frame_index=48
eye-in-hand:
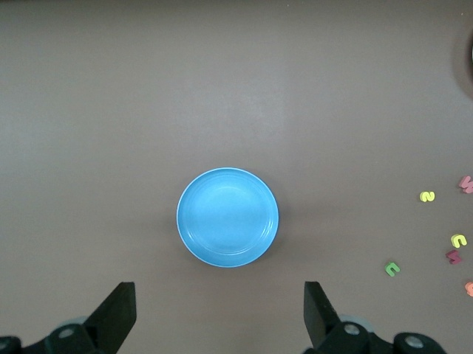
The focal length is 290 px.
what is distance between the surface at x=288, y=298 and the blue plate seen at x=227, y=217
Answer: 0.214 m
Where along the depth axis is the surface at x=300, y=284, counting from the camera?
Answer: 0.589 m
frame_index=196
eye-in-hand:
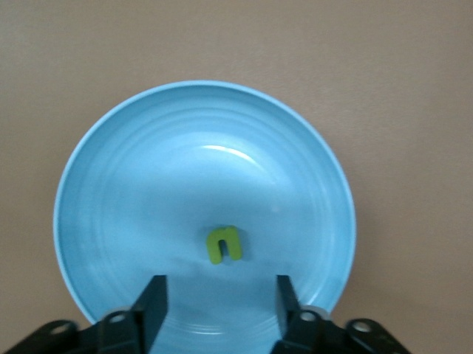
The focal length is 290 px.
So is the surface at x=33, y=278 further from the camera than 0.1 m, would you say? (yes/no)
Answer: Yes
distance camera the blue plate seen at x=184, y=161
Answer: 0.199 m
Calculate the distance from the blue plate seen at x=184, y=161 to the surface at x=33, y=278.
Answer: 0.152 m
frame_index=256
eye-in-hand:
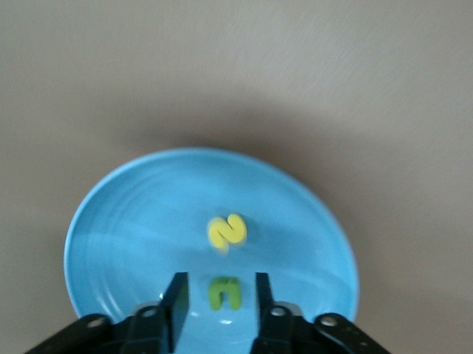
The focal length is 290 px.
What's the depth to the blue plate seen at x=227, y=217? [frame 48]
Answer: 0.573 m
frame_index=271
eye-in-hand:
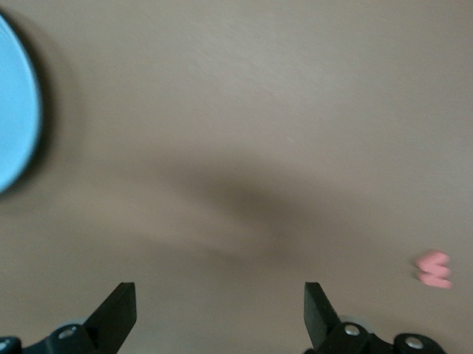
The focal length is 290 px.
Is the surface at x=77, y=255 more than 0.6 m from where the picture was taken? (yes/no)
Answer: No
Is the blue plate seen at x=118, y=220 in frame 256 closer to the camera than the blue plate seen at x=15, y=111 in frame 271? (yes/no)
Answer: Yes
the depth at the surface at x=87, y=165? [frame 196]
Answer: 0.187 m
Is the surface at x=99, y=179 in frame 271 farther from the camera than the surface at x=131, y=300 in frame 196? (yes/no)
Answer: Yes
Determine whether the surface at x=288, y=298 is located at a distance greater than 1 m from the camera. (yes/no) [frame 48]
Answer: No
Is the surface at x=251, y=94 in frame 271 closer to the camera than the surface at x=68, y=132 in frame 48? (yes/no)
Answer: Yes
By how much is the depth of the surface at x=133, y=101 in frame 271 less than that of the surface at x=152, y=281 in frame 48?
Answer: 0.335 m
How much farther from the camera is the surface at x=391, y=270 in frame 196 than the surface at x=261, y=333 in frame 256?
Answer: 0.114 m
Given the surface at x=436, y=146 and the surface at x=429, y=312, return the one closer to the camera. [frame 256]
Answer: The surface at x=436, y=146
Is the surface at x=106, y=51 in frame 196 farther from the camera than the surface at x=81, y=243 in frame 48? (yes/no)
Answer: No
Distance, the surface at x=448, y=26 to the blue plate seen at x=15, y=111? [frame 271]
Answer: 0.379 m
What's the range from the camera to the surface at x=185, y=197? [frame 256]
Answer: 0.190 m
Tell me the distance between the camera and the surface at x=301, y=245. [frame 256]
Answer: 0.190 m
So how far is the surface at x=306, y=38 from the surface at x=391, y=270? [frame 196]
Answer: 0.178 m
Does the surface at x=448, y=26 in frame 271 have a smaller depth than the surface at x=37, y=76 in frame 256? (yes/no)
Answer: No
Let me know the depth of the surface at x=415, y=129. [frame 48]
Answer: 0.557 m
